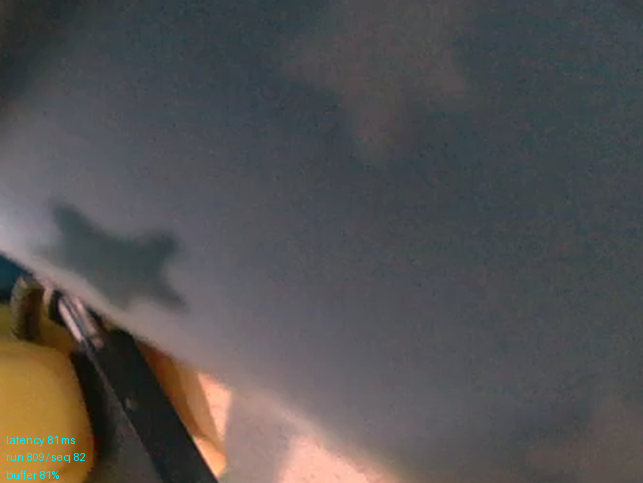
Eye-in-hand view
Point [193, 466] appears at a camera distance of 9.2 cm.
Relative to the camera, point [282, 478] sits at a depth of 35.0 cm.
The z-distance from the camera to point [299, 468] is 33.0 cm.
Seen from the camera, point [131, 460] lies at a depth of 9.3 cm.
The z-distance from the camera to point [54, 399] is 9.5 cm.
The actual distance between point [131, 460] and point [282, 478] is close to 27.0 cm.
